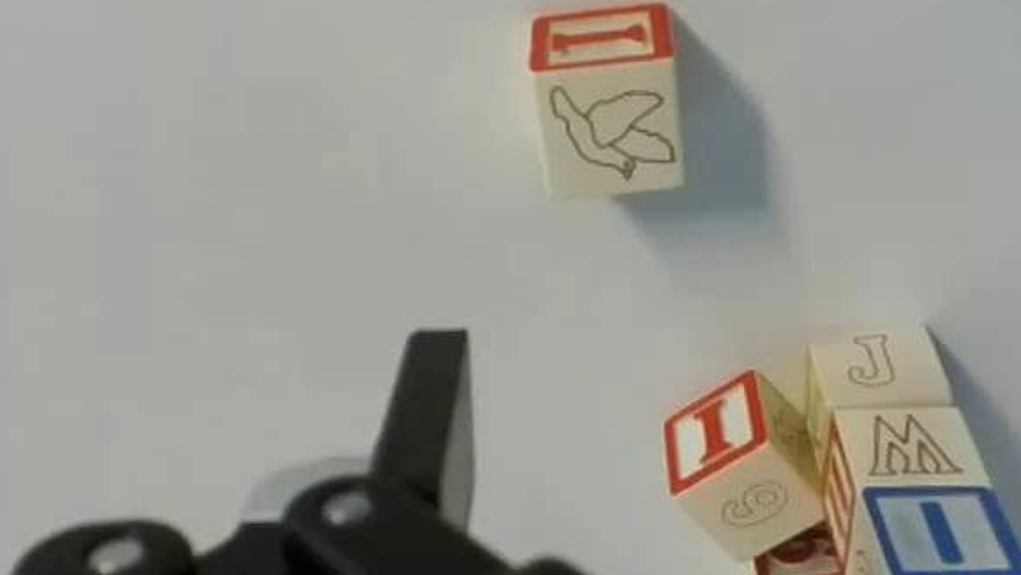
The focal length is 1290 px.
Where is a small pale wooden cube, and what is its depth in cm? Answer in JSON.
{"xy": [877, 367], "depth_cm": 31.2}
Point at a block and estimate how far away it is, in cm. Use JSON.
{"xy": [602, 50], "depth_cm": 26.1}
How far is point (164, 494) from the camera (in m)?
0.354
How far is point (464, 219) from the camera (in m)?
0.309
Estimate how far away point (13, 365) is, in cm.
33.0
